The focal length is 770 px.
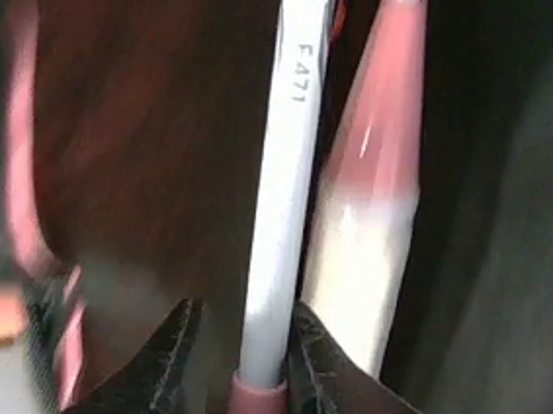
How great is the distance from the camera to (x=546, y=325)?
0.664ft

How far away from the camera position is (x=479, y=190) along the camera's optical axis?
213 millimetres

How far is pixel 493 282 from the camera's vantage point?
0.709ft

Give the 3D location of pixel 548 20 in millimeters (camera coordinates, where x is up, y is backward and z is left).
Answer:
(44, -182, -63)

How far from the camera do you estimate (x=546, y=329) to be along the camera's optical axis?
0.20m

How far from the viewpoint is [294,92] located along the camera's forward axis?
10.5 centimetres

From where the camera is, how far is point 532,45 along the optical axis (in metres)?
0.19

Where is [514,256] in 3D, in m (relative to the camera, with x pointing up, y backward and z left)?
(-0.013, -0.207, -0.064)

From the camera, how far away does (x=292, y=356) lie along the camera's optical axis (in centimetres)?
11.2

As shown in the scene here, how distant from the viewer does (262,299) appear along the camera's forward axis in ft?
0.37

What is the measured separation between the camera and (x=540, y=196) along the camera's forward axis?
0.19m

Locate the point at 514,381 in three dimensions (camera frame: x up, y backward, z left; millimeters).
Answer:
(-49, -216, -67)
